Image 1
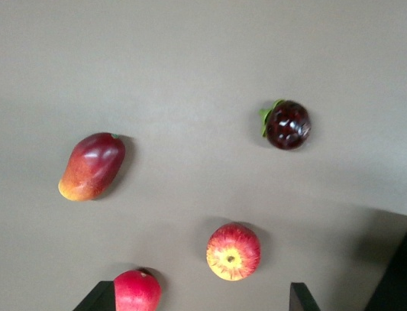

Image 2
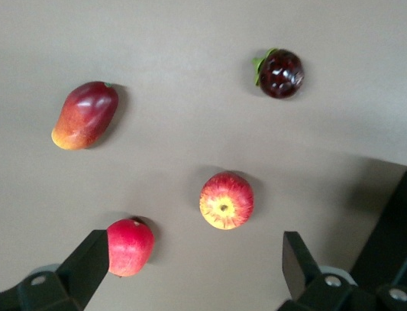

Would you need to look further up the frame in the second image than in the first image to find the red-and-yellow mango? yes
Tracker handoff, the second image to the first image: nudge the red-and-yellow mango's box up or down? down
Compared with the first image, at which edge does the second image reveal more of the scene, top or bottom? bottom
